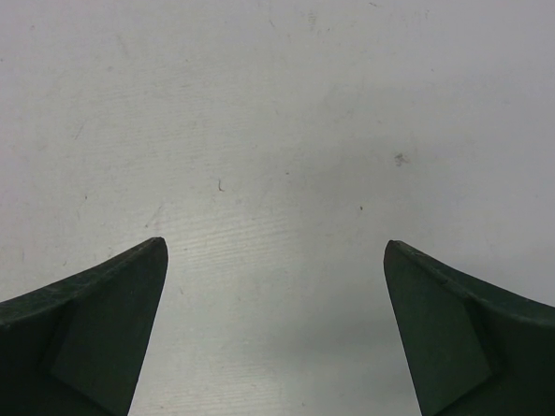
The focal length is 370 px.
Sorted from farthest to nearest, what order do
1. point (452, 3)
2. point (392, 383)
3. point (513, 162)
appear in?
1. point (452, 3)
2. point (513, 162)
3. point (392, 383)

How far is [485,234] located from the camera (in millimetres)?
276

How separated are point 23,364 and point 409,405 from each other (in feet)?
0.864

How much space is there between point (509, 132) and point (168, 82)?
281mm

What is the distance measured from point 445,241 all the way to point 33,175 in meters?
0.334

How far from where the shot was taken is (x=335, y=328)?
0.271 metres

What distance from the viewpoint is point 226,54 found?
0.310m

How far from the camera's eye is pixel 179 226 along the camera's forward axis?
28.9cm

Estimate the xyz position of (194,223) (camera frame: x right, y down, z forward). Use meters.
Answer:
(-0.065, 0.012, 0.289)

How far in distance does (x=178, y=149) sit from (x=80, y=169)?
0.082 metres

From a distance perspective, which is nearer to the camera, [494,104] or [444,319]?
[444,319]

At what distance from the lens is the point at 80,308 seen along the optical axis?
85 mm

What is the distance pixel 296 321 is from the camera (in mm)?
273

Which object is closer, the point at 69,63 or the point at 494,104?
the point at 494,104

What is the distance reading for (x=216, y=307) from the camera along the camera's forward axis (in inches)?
10.94

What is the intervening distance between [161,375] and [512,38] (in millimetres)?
388

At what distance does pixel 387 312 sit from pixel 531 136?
0.180m

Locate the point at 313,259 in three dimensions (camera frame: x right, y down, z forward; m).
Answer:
(0.027, 0.039, 0.280)

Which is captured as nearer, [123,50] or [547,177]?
[547,177]

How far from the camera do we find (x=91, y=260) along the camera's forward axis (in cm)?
28.9

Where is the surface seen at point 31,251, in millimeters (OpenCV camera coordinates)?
(-195, 34, 293)

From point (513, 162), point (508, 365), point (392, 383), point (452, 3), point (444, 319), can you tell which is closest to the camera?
point (508, 365)

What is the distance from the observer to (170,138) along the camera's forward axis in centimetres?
30.1
